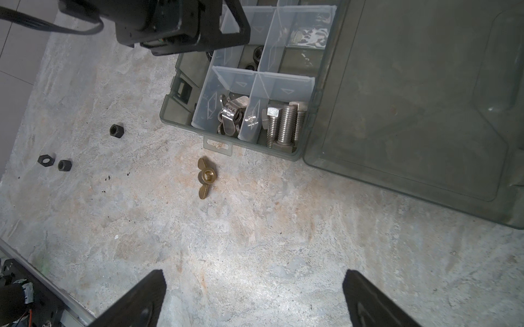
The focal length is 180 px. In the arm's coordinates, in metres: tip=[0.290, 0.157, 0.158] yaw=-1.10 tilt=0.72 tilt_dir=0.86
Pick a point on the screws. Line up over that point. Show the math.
Screws: pixel (286, 124)
Spot straight below the gripper: (288, 238)
Gap right in the image ≈ 0.007 m
Gap up in the image ≈ 0.122 m
Image right, in the arm's axes = (cos(yaw), sin(yaw)) = (cos(-1.10), sin(-1.10)) = (0.454, -0.891)
Image up, in the arm's axes = (-sin(yaw), cos(yaw)) = (0.891, 0.454)
Move = gap right · image right + gap up · image up = 0.007 · (0.454, -0.891) + 0.122 · (0.891, 0.454) = (0.112, 0.049) m
Target = tip + move = (0.290, 0.157) + (0.112, 0.049) = (0.402, 0.206) m
Length of the move = √(0.112² + 0.049²) = 0.122 m
Lined up before moving (within 0.02 m)? 0.122 ≥ 0.02, so no
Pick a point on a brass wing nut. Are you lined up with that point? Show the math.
Brass wing nut: pixel (206, 178)
Spot straight below the gripper: (288, 238)
Gap right in the image ≈ -0.115 m
Gap up in the image ≈ 0.076 m
Image right, in the arm's axes = (cos(yaw), sin(yaw)) = (cos(-1.10), sin(-1.10)) = (0.454, -0.891)
Image up, in the arm's axes = (-sin(yaw), cos(yaw)) = (0.891, 0.454)
Move = gap right · image right + gap up · image up = -0.115 · (0.454, -0.891) + 0.076 · (0.891, 0.454) = (0.016, 0.137) m
Target = tip + move = (0.290, 0.157) + (0.016, 0.137) = (0.306, 0.294) m
Length of the move = √(0.016² + 0.137²) = 0.138 m
Lined up (within 0.02 m)? 0.138 ≥ 0.02, so no
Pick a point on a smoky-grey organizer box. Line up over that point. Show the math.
Smoky-grey organizer box: pixel (170, 113)
Spot straight below the gripper: (288, 238)
Gap right in the image ≈ -0.158 m
Gap up in the image ≈ 0.162 m
Image right, in the arm's axes = (cos(yaw), sin(yaw)) = (cos(-1.10), sin(-1.10)) = (0.454, -0.891)
Image up, in the arm's axes = (-sin(yaw), cos(yaw)) = (0.891, 0.454)
Move = gap right · image right + gap up · image up = -0.158 · (0.454, -0.891) + 0.162 · (0.891, 0.454) = (0.073, 0.214) m
Target = tip + move = (0.290, 0.157) + (0.073, 0.214) = (0.363, 0.371) m
Length of the move = √(0.073² + 0.214²) = 0.226 m
Lined up before moving (within 0.02 m)? 0.226 ≥ 0.02, so no
